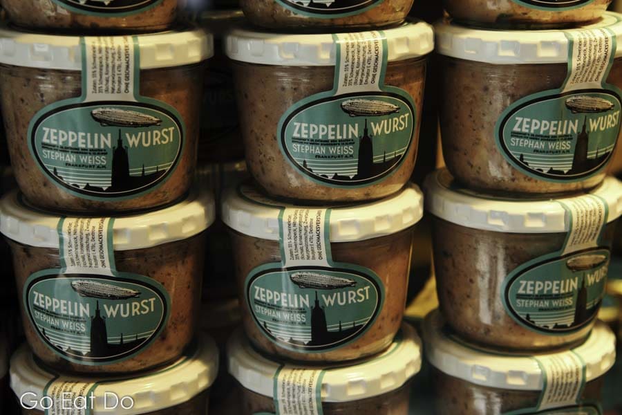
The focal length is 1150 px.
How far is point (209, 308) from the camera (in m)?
0.58
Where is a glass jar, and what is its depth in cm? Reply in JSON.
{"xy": [329, 115], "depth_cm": 47.7}
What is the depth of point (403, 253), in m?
0.52
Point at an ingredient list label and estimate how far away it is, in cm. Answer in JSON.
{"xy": [107, 128], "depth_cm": 46.6}
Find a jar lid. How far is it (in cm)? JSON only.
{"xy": [320, 45], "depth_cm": 47.0}
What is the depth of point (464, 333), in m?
0.53
